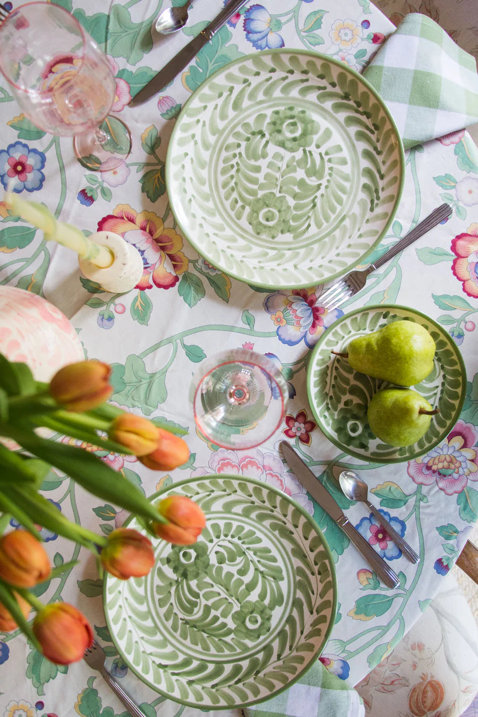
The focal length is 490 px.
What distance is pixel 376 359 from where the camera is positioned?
68 cm

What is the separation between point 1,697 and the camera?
72 cm

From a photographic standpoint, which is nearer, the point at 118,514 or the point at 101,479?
the point at 101,479

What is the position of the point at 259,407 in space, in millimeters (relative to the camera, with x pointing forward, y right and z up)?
(716, 30, -71)

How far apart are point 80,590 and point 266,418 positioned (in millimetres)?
382

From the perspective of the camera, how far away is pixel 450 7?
117 centimetres

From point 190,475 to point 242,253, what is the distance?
0.35 meters

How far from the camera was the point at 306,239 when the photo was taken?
2.46 ft

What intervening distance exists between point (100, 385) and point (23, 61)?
0.55 meters

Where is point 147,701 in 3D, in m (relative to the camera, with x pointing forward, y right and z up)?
(0.72, -0.13, -0.51)

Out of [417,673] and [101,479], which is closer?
[101,479]

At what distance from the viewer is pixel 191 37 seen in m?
0.77

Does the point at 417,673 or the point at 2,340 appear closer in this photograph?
the point at 2,340

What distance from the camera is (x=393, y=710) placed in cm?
101

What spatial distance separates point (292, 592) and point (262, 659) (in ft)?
0.34

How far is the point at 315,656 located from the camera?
674 mm

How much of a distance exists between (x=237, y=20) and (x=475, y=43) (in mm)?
770

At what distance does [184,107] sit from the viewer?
72cm

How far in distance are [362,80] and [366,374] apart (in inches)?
16.8

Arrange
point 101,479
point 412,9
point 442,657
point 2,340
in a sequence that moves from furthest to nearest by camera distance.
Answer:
1. point 412,9
2. point 442,657
3. point 2,340
4. point 101,479

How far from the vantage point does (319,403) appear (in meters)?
0.73

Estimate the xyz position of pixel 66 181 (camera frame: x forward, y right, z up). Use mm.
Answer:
(764, -270, 276)

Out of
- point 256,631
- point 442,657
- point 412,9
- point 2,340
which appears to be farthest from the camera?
point 412,9
